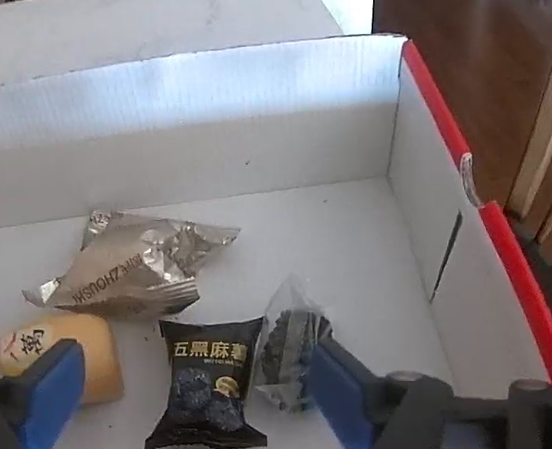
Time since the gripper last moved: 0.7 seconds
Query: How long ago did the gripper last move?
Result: The gripper last moved 0.7 seconds ago.
Query: Is it the white cardboard box at x=175, y=92 or the black snack packet at x=210, y=385 that's closer to the camera? Tell me briefly.
Result: The black snack packet, I think.
Query: Could you estimate how far pixel x=362, y=25 is from the camera? No need to be exact. Tell me briefly.
Result: 56 in or so.
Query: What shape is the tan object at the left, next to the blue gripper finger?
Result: It is a block with rounded corners.
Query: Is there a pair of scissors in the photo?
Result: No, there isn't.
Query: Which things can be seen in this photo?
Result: There is a white box with a red edge holding a silver packet, a black packet, a clear packet with dark contents and a tan block, with blue and black gripper fingers in front.
Query: In this picture, how far from the camera is the silver snack packet at x=136, y=269? No need to be exact. Answer in a sentence.
Result: That's 11 in.
